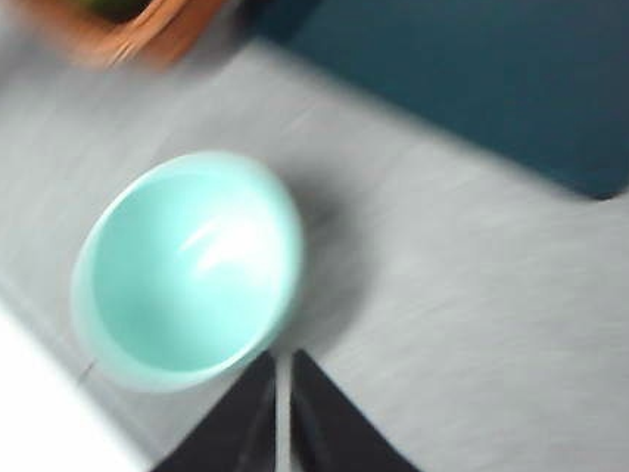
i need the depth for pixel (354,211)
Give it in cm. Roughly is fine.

38 centimeters

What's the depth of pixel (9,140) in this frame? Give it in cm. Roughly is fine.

48 centimeters

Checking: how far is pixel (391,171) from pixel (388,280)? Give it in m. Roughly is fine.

0.06 meters

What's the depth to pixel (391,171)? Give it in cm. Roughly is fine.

38 centimeters

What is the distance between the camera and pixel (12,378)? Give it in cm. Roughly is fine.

41 centimeters

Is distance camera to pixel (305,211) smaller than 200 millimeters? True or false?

False

